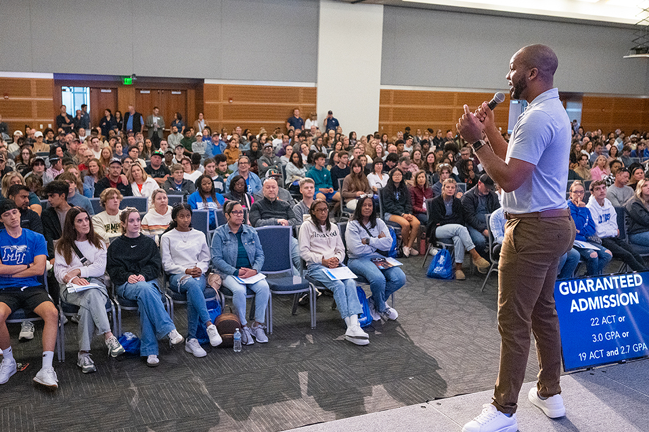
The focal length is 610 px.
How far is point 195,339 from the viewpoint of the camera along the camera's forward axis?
4.90 meters

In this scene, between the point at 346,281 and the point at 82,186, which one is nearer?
the point at 346,281

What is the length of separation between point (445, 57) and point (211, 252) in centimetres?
1751

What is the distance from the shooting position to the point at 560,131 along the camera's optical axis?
282cm

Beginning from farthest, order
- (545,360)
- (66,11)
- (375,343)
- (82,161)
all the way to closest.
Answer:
1. (66,11)
2. (82,161)
3. (375,343)
4. (545,360)

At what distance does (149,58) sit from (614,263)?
13.4m

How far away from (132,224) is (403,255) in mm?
4381

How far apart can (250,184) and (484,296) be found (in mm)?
3867

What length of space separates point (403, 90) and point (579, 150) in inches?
372

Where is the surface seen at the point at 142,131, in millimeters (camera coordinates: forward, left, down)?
(18170, 5498, -2554)

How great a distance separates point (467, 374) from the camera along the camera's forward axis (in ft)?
14.7

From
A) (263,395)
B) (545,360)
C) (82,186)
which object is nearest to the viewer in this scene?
(545,360)

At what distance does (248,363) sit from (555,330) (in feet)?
7.89

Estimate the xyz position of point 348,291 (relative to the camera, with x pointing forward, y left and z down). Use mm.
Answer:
(5322, -207, 660)

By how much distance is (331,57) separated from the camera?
1901cm

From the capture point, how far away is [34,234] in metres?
4.70

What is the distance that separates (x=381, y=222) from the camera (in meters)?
6.02

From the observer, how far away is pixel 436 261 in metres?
7.26

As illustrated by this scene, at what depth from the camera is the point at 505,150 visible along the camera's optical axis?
3109 mm

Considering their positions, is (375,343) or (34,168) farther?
(34,168)

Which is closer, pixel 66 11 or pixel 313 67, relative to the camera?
pixel 66 11

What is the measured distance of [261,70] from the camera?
1842 centimetres

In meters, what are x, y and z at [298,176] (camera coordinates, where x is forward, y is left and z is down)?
(11.01, 0.47, -0.71)
